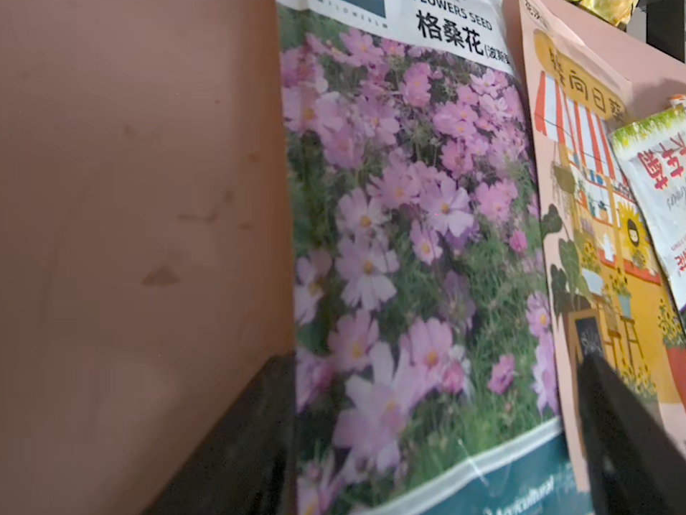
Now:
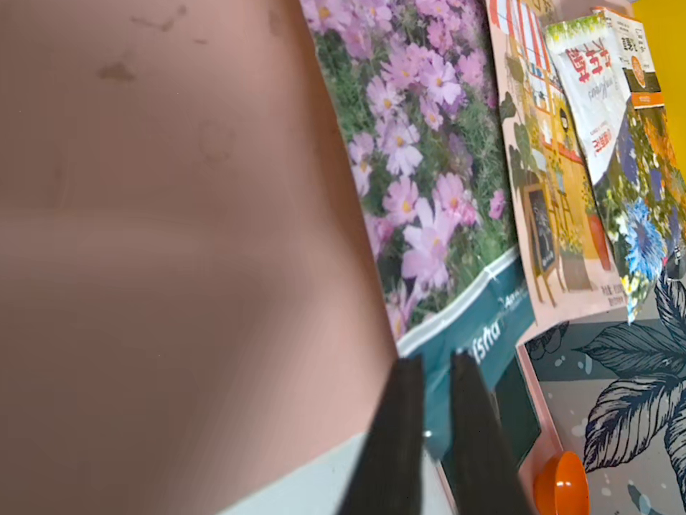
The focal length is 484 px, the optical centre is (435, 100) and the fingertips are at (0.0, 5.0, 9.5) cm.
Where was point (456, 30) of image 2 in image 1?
[481, 155]
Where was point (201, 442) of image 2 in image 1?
out of view
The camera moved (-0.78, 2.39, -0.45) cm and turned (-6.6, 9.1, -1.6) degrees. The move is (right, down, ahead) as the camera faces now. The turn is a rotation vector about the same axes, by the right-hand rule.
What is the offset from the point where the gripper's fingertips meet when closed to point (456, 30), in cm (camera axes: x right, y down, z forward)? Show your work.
In image 1: (481, 155)
Lens distortion: small, but non-square pixels can throw off triangulation
Depth ≈ 17.0 cm
Right of the camera ≈ 0.7 cm
Down from the camera ≈ -2.3 cm
From the fingertips = (right, down, depth) − fingertips = (0.7, -2.3, 17.0) − (0.0, 5.0, 9.5) = (0.7, -7.3, 7.5) cm
Would the fingertips close on that exact spot? no
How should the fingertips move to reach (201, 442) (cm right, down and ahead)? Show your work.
In image 1: out of view, so can't triangulate
Depth ≈ 8.3 cm
Right of the camera ≈ -4.0 cm
Down from the camera ≈ 5.5 cm
From the fingertips = (right, down, depth) − fingertips = (-4.0, 5.5, 8.3) − (0.0, 5.0, 9.5) = (-4.0, 0.5, -1.2) cm
Would the fingertips close on that exact spot? maybe
